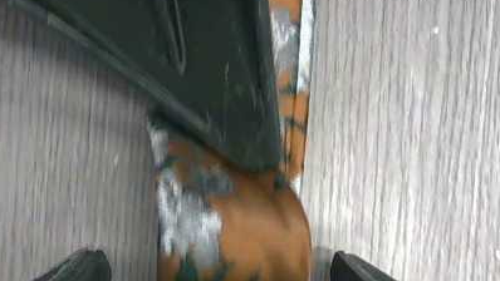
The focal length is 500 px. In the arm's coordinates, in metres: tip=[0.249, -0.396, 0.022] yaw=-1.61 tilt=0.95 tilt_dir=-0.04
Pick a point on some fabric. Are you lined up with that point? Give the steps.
Fabric: pixel (235, 245)
Where the gripper would land if lowered straight down: (218, 265)
Error right in the image ~ 0.005 m
Error up in the image ~ 0.006 m
Image right, in the arm's axes = (cos(yaw), sin(yaw)) = (cos(-1.61), sin(-1.61)) = (-0.039, -0.999)
Image up, in the arm's axes = (-sin(yaw), cos(yaw)) = (0.999, -0.039)
Move = error right * image right + error up * image up = 0.005 * (-0.039, -0.999) + 0.006 * (0.999, -0.039) = (0.006, -0.005) m
Target = tip + move = (0.249, -0.396) + (0.006, -0.005) = (0.255, -0.401) m
Length of the move = sqrt(0.006**2 + (-0.005)**2) = 0.008 m
Lined up (within 0.02 m)? 0.008 < 0.02, so yes
